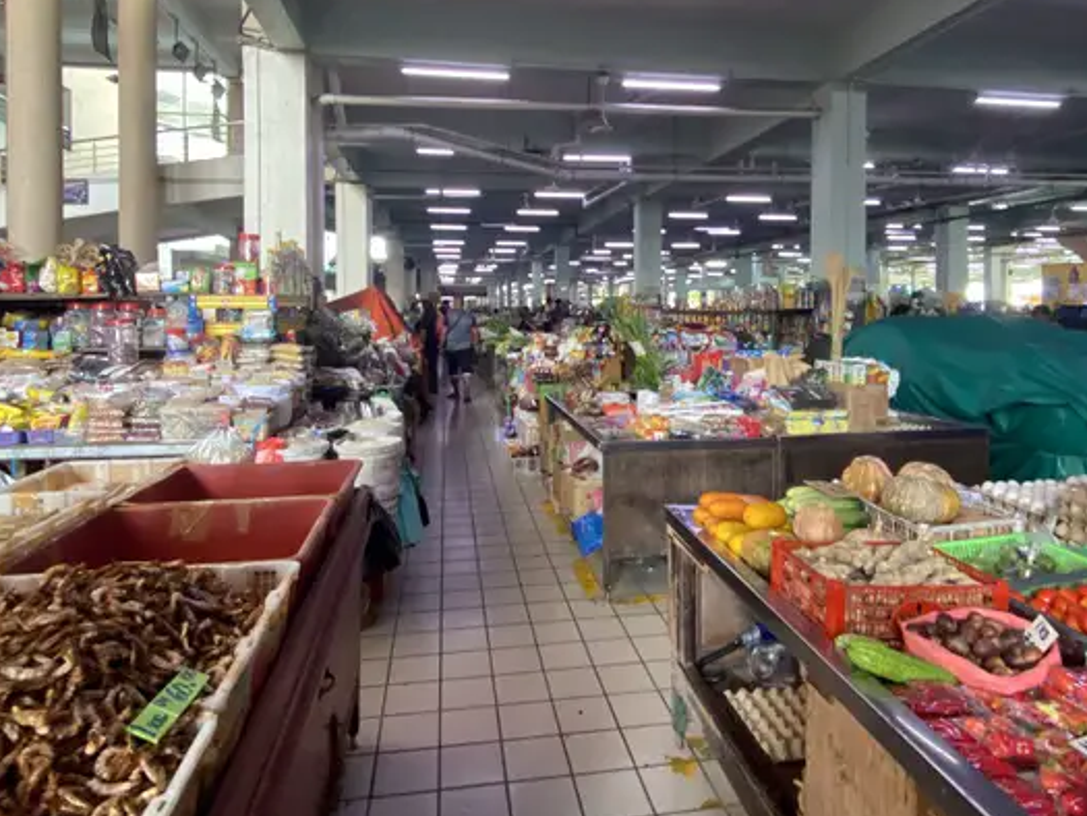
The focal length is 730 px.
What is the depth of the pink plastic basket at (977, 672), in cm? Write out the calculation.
Edge pixels: (900, 634), (1061, 664)
True size ≈ 36.2 cm
Size in the image = √((1061 − 900)² + (664 − 634)²) = 164 px
Distance = focal length × true size / size in the image = 730 × 36.2 / 164 = 161.1 cm
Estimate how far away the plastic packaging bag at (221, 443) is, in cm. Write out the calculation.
Edge pixels: (189, 450), (253, 448)
True size ≈ 31.5 cm
Size in the image = √((253 − 189)² + (450 − 448)²) = 64 px
Distance = focal length × true size / size in the image = 730 × 31.5 / 64 = 359.3 cm
